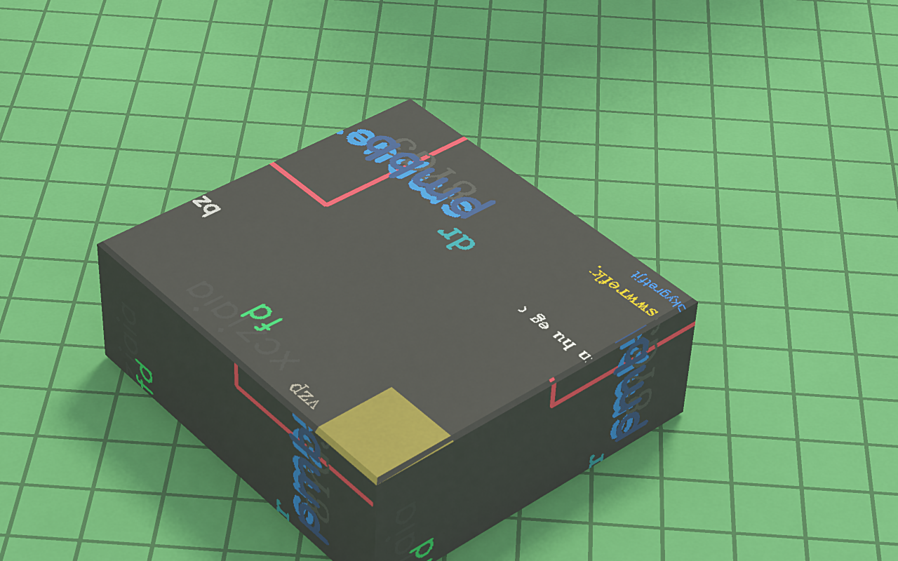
Prompt: What's the z-distance of the box seen at (395, 336) from the camera? Report lengths in centimeters. Spell it out.
Response: Forty-three centimetres

Prompt: is the spot at (207, 548) nearer to camera compared to the spot at (802, 68)
True or false?
Response: True

Prompt: Tell me if the spot at (421, 93) is beyond 80 centimetres from the camera. True or false?
Response: False

Prompt: How far into the scene is the spot at (291, 15), counting from the camera? Report lengths in centimeters. Spell it out.
Response: Fifty-six centimetres

Prompt: At what distance from the camera does the spot at (309, 252) appear? Report lengths in centimeters. Spell it out.
Response: Forty-five centimetres

